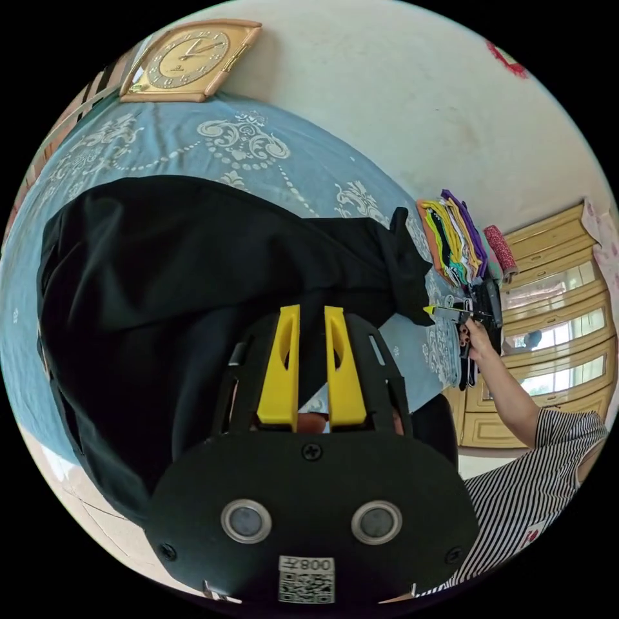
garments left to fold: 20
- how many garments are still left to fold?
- 20 garments
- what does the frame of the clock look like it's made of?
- the clock's frame looks like it's made of wood.
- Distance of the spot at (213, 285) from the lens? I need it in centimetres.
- I'd say 21.7 cm.
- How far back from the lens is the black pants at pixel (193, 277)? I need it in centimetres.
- Approximately 20.4 cm.
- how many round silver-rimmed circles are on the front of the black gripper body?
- there are two round silver-rimmed circles on it.
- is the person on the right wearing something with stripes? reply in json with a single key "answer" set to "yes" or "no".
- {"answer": "yes"}
